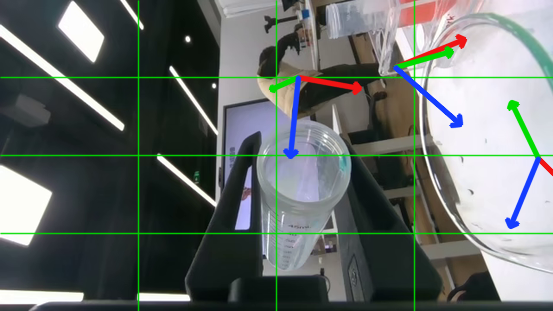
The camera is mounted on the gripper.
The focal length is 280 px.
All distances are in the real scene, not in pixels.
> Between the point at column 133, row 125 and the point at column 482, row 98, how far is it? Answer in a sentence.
The straight-line distance between the point at column 482, row 98 and the point at column 133, row 125 is 4.45 meters.
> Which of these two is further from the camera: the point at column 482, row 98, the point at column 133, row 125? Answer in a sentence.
Between the point at column 133, row 125 and the point at column 482, row 98, the one that lies farther from the camera is the point at column 133, row 125.
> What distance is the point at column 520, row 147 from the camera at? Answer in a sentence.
The point at column 520, row 147 has a depth from the camera of 0.21 meters.
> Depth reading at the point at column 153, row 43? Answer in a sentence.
The camera depth at the point at column 153, row 43 is 4.75 meters.
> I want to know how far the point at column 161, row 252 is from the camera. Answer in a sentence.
The estimated depth of the point at column 161, row 252 from the camera is 3.96 meters.
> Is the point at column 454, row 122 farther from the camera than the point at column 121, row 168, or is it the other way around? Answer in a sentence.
Measured from the camera, the farther of the point at column 454, row 122 and the point at column 121, row 168 is the point at column 121, row 168.
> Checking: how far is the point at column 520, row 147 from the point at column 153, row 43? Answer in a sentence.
distance from the point at column 520, row 147 to the point at column 153, row 43 is roughly 5.40 meters
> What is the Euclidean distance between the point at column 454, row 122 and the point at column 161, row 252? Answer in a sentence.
From the point at column 454, row 122 to the point at column 161, row 252 it is 4.31 meters.
